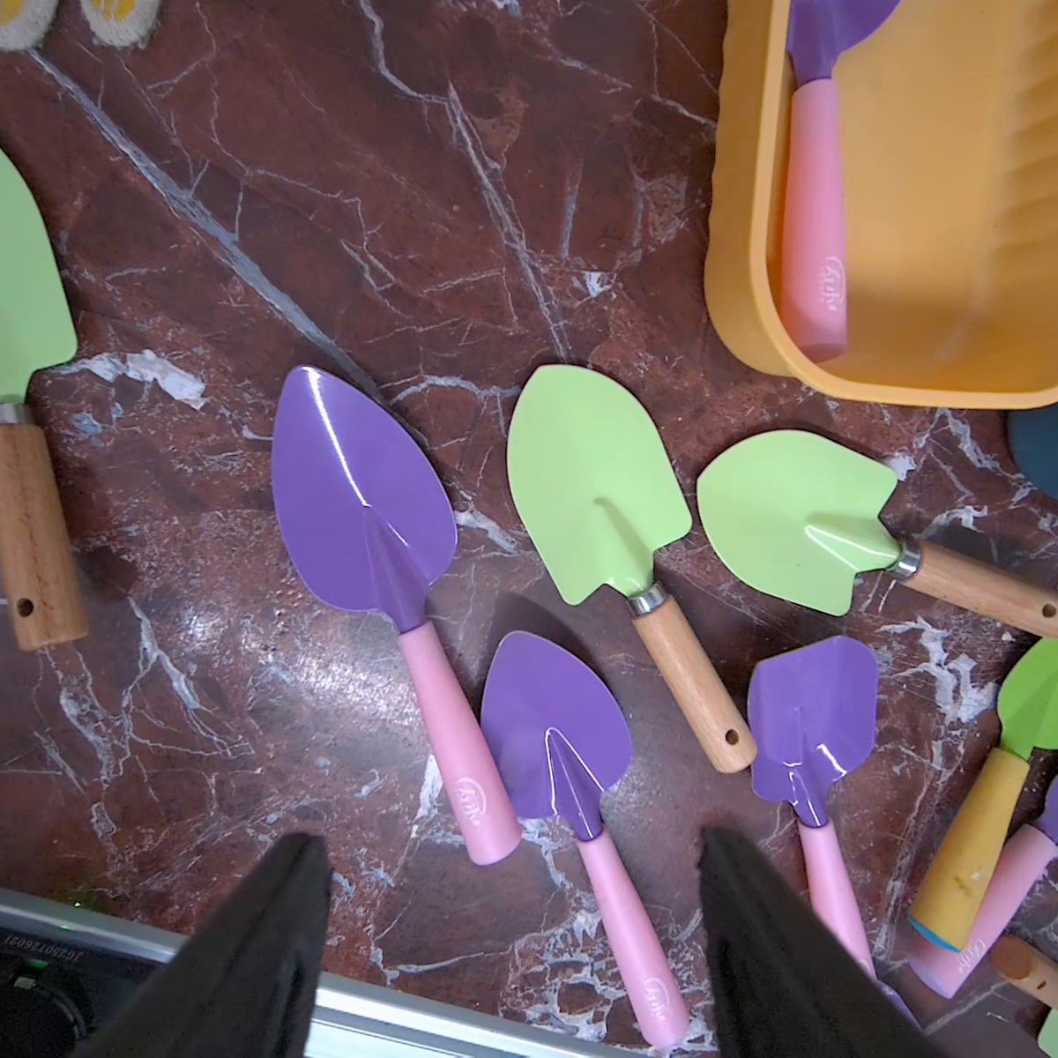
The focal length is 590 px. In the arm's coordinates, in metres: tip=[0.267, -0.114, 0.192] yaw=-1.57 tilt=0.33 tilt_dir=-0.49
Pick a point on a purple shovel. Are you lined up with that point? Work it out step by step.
Purple shovel: pixel (358, 490)
Going straight down, the gripper lands at: (448, 569)
Gap right in the image ≈ -0.038 m
Gap up in the image ≈ 0.035 m
Image right, in the arm's axes = (cos(yaw), sin(yaw)) = (cos(-1.57), sin(-1.57)) = (0.001, -1.000)
Image up, in the arm's axes = (-sin(yaw), cos(yaw)) = (1.000, 0.001)
Move = gap right * image right + gap up * image up = -0.038 * (0.001, -1.000) + 0.035 * (1.000, 0.001) = (0.035, 0.038) m
Target = tip + move = (0.267, -0.114) + (0.035, 0.038) = (0.302, -0.076) m
Distance to move = sqrt(0.035^2 + 0.038^2) = 0.052 m
Lined up (within 0.02 m)? 0.052 >= 0.02, so no
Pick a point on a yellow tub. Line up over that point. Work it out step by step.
Yellow tub: pixel (1017, 108)
Going straight down, the gripper lands at: (448, 569)
Gap right in the image ≈ 0.254 m
Gap up in the image ≈ 0.188 m
Image right, in the arm's axes = (cos(yaw), sin(yaw)) = (cos(-1.57), sin(-1.57)) = (0.001, -1.000)
Image up, in the arm's axes = (-sin(yaw), cos(yaw)) = (1.000, 0.001)
Move = gap right * image right + gap up * image up = 0.254 * (0.001, -1.000) + 0.188 * (1.000, 0.001) = (0.188, -0.254) m
Target = tip + move = (0.267, -0.114) + (0.188, -0.254) = (0.455, -0.368) m
Distance to move = sqrt(0.188^2 + (-0.254)^2) = 0.316 m
Lined up before moving (within 0.02 m)? 0.316 >= 0.02, so no
